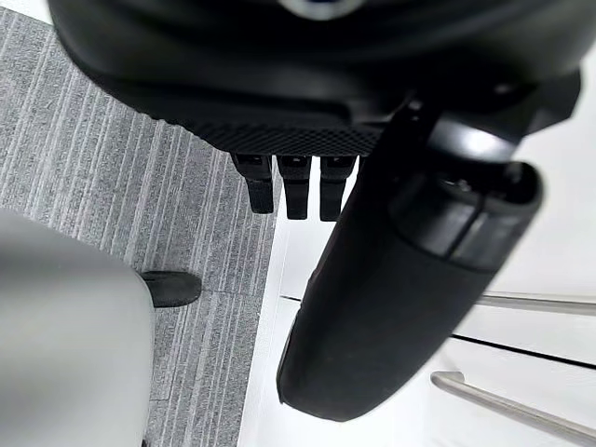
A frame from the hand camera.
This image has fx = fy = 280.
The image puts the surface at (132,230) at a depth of 52.2 cm.
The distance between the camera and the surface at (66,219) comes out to 48.0 cm.
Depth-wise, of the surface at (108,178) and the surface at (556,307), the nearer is the surface at (556,307).
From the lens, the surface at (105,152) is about 51.4 cm away.
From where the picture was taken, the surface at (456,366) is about 20.5 cm away.
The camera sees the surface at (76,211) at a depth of 48.6 cm.
